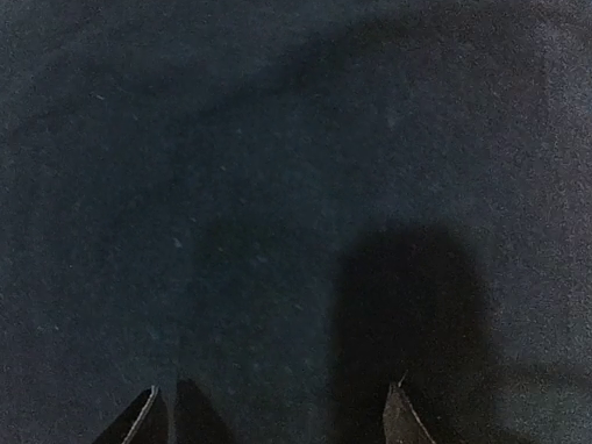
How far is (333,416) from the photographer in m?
0.099

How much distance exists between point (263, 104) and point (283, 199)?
0.028 m

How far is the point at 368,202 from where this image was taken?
102 mm

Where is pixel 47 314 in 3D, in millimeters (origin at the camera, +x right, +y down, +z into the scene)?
(-83, 32, 113)

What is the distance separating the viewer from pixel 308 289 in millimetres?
103

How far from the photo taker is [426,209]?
100mm

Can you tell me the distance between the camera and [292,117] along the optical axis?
107 millimetres

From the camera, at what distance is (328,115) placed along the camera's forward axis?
0.346 feet

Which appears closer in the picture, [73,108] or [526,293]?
[526,293]

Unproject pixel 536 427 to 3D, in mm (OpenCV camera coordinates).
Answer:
(70, 59, 90)

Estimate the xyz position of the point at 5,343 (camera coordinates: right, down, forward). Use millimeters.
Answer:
(-107, 47, 115)

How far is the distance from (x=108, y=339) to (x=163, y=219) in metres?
0.042

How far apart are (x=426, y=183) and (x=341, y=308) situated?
3.9 centimetres

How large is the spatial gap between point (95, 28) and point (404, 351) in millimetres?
146

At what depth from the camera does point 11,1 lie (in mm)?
129

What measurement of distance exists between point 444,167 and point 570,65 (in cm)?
5.7

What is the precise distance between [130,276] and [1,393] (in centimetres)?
8.2

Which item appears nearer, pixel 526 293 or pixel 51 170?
pixel 526 293

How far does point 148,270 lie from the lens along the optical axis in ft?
0.358

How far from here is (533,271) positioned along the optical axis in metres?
0.095
